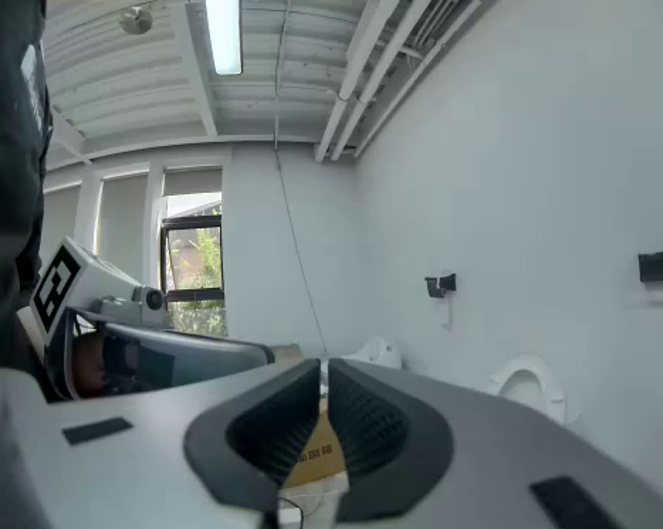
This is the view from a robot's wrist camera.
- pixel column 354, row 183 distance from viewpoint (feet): 8.0
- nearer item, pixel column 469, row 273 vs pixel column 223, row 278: pixel column 469, row 273
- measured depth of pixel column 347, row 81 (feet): 4.2
